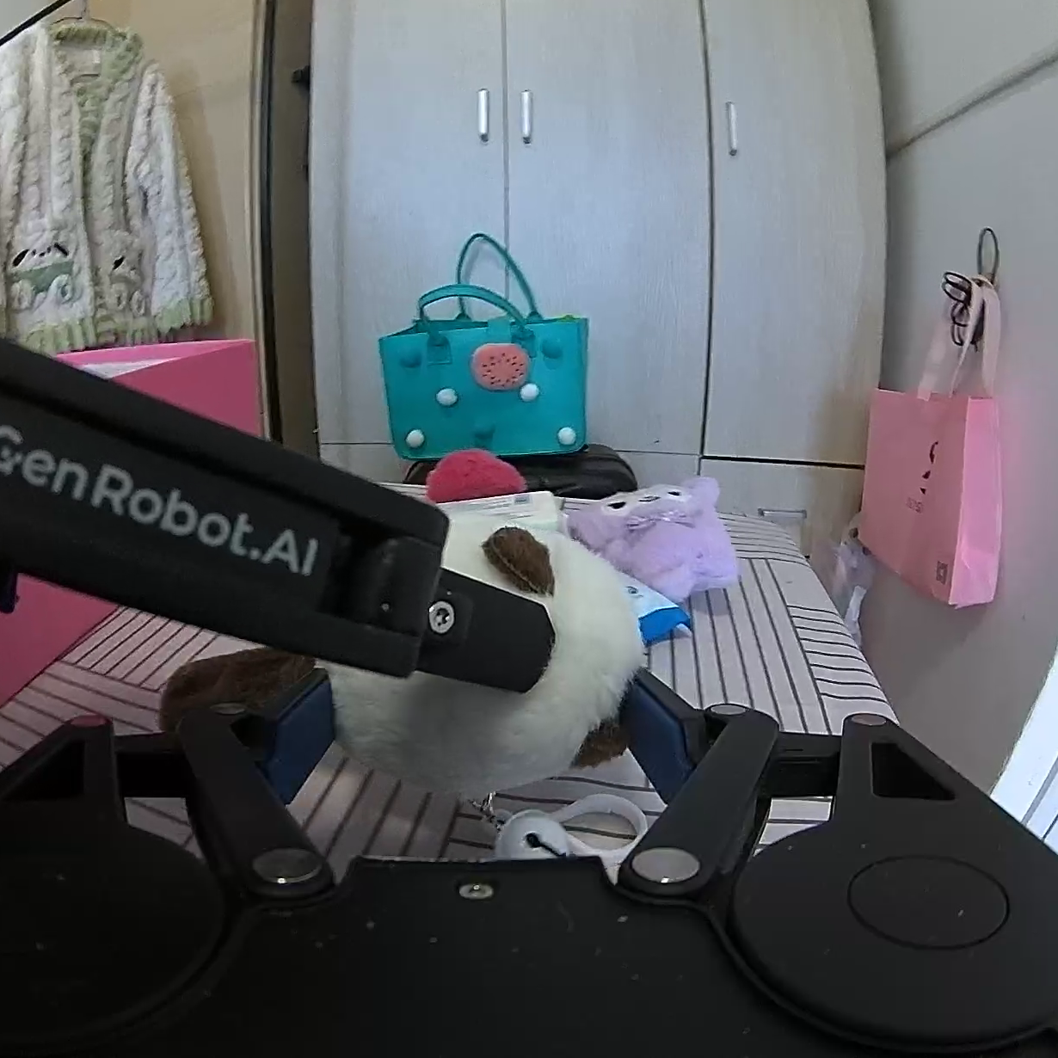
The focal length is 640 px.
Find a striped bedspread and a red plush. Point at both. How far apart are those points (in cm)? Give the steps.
Striped bedspread: at (767, 644), depth ≈ 26.0 cm
Red plush: at (471, 473), depth ≈ 38.1 cm
Difference across the image ≈ 15.6 cm
Depth difference = 38.1 - 26.0 = 12.1 cm
Straight-line distance = √(difference across the image² + depth difference²) = √(15.6² + 12.1²) = 19.7 cm
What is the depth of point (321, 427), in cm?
115.7
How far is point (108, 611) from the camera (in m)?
0.28
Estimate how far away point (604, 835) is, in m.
0.17
